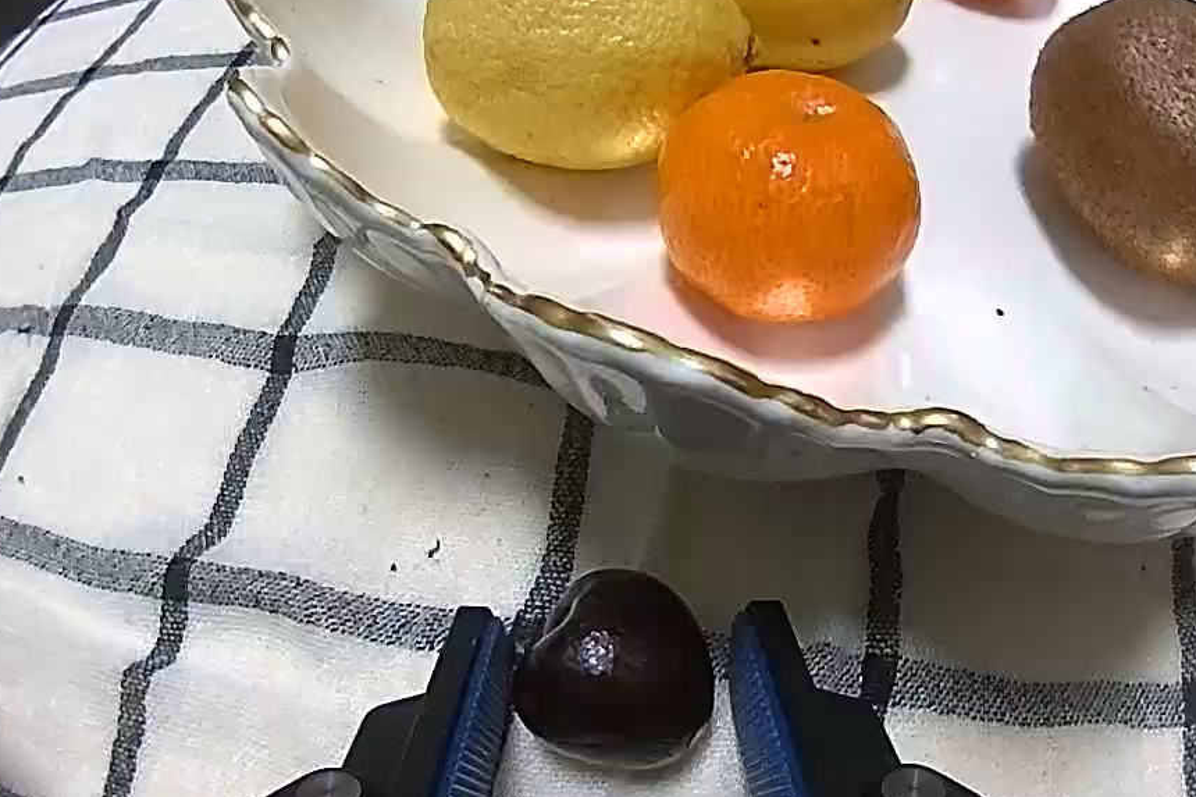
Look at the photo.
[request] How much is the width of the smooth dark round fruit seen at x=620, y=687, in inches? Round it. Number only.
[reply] 1
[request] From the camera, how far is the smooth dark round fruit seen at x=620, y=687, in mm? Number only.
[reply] 105
